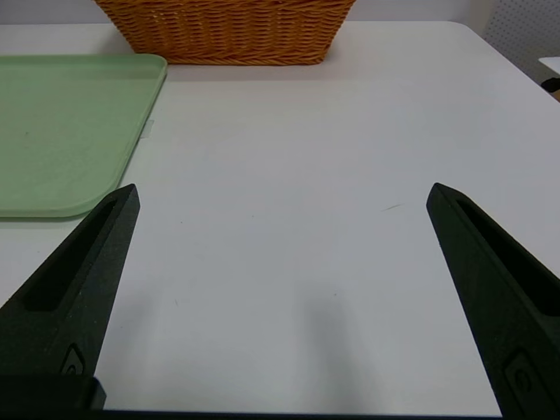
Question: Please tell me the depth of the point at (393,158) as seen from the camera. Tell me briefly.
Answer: The estimated depth of the point at (393,158) from the camera is 32.1 cm.

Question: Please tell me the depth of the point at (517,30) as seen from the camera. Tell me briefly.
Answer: The estimated depth of the point at (517,30) from the camera is 130.8 cm.

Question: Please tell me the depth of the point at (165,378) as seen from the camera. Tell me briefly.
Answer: The estimated depth of the point at (165,378) from the camera is 17.3 cm.

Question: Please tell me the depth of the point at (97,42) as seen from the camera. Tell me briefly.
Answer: The estimated depth of the point at (97,42) from the camera is 51.2 cm.

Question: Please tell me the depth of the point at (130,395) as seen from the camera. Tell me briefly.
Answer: The estimated depth of the point at (130,395) from the camera is 16.6 cm.

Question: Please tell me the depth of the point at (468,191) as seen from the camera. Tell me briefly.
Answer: The estimated depth of the point at (468,191) from the camera is 29.1 cm.

